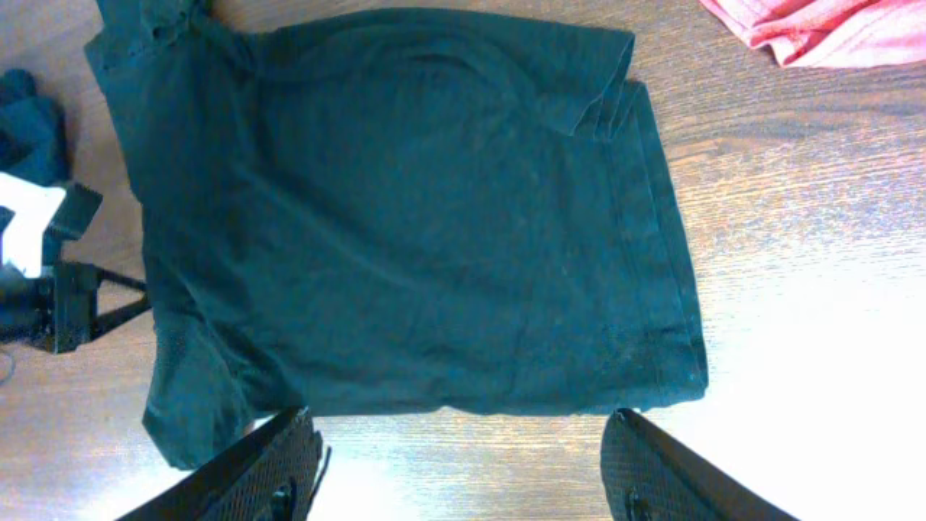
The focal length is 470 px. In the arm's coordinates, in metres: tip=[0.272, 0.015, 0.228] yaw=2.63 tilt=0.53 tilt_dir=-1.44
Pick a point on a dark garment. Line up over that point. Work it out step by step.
Dark garment: pixel (415, 252)
Going straight down, the gripper lands at: (576, 308)
Offset right in the image ≈ -0.119 m
Offset up in the image ≈ 0.036 m
Image right, in the arm's axes = (cos(yaw), sin(yaw)) = (cos(2.63), sin(2.63)) = (-0.872, 0.490)
Image up, in the arm's axes = (-sin(yaw), cos(yaw)) = (-0.490, -0.872)
Move = offset right * image right + offset up * image up = -0.119 * (-0.872, 0.490) + 0.036 * (-0.490, -0.872) = (0.086, -0.090) m
New position = tip + move = (0.272, 0.015) + (0.086, -0.090) = (0.358, -0.075) m
Length of the move = sqrt(0.086^2 + (-0.090)^2) = 0.124 m
Lined up before the move (within 0.02 m)? 0.124 >= 0.02, so no
